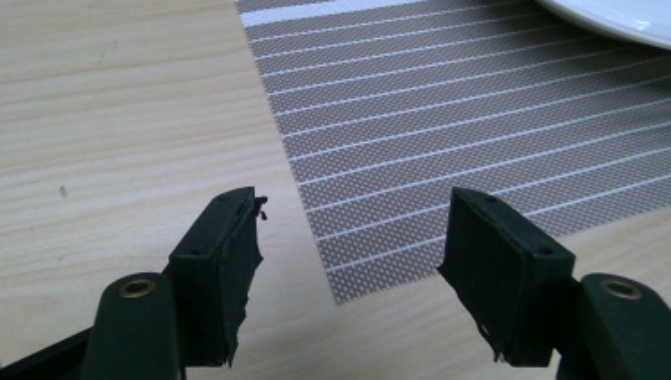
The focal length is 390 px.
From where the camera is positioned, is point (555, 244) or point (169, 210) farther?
point (169, 210)

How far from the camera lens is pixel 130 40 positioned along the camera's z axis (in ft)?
0.644

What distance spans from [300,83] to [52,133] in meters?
0.112

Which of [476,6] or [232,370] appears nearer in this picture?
[232,370]

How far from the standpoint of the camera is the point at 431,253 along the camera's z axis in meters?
0.149

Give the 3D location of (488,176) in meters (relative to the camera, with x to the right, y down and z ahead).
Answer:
(0.066, -0.006, 0.170)

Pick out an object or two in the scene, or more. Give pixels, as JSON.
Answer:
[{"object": "plate", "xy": [621, 15]}]

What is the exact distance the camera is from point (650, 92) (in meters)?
0.204

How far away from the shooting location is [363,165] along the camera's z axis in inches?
6.58

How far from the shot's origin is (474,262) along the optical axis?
0.297 ft

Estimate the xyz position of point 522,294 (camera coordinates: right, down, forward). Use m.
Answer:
(0.036, 0.020, 0.075)

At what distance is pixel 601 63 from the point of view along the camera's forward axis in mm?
213

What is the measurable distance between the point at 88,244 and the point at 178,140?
55 millimetres

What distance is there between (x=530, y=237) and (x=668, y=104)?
18.3 cm

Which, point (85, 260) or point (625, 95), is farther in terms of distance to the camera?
point (625, 95)

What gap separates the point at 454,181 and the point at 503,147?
32mm

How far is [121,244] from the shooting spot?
0.141 metres

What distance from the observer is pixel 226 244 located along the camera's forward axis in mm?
77
